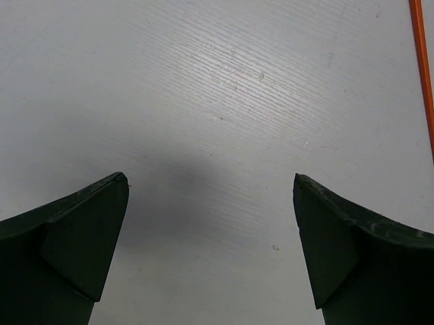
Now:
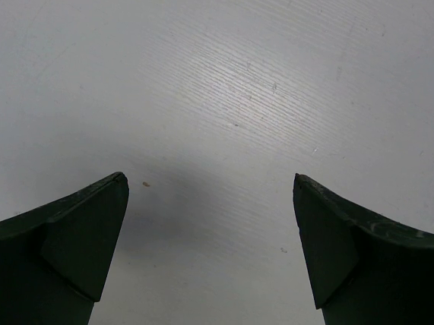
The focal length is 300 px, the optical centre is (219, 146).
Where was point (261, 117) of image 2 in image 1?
[248, 109]
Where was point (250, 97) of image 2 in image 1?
[236, 88]
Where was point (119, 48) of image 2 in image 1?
[91, 39]
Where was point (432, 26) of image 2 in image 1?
[430, 6]
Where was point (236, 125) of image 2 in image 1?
[221, 119]
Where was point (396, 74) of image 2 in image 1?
[391, 59]
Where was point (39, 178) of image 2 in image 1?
[12, 182]
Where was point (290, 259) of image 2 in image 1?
[282, 256]
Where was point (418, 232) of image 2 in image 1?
on the gripper
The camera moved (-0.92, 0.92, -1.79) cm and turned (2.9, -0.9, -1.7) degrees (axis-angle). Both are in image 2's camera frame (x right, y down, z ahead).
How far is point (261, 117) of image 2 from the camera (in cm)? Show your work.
Match in image 1: (248, 109)
Lens distortion: small
With the camera's turn undone = (248, 109) rotated by (-2.9, 0.9, 1.7) degrees = (253, 125)
Parallax in x = 253 − 261 = -8 px, too small to triangulate
Estimated depth ≈ 28.3 cm
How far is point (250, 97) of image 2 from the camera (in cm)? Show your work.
Match in image 1: (236, 88)
Lens distortion: small
With the camera's turn undone = (236, 88) rotated by (-2.9, 0.9, 1.7) degrees = (242, 104)
Parallax in x = 242 − 250 = -8 px, too small to triangulate
Estimated depth ≈ 28.1 cm
